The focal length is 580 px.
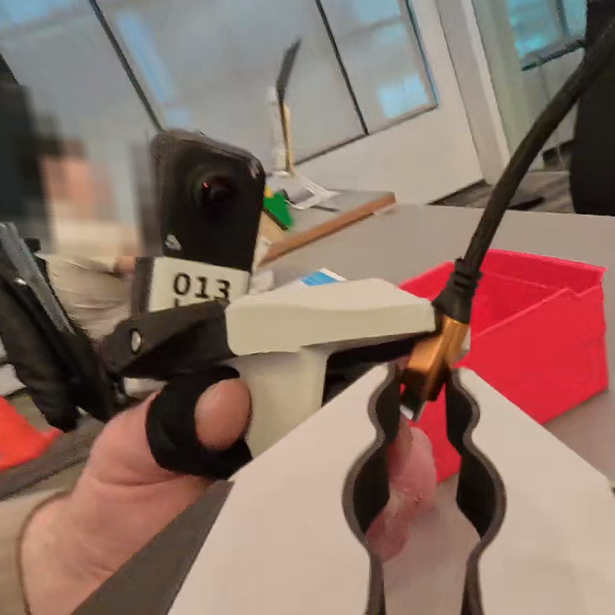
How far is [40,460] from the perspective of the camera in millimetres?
3382

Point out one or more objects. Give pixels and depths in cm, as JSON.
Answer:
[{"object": "plug", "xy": [431, 360], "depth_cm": 13.3}, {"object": "red bin", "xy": [541, 330], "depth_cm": 41.1}]

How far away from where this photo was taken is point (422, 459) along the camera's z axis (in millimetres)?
180

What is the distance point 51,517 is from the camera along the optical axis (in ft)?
0.821

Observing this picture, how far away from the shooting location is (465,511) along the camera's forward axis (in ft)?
0.333

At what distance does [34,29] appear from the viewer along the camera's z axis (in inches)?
191.29

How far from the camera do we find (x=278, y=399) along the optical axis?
158mm

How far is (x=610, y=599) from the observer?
6.2 cm

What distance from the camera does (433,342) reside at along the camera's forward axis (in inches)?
5.29
